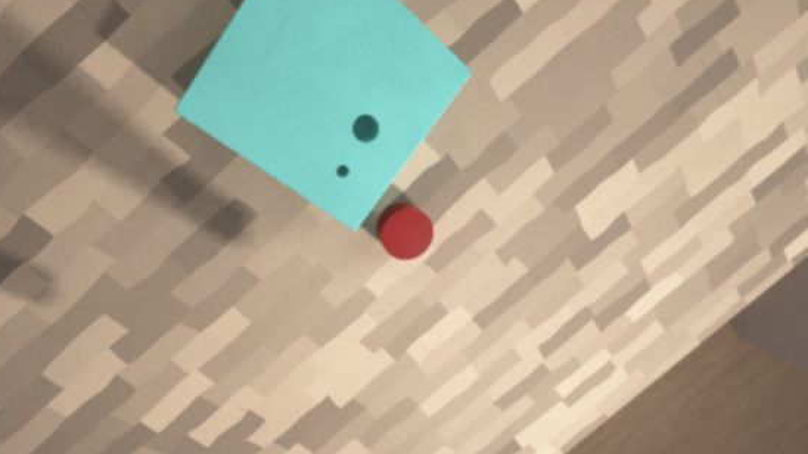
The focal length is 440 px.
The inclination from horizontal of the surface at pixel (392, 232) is 0°.
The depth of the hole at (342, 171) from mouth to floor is 5mm.
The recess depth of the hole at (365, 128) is 9mm.
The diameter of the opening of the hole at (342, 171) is 5mm.
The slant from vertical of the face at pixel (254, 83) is 90°.
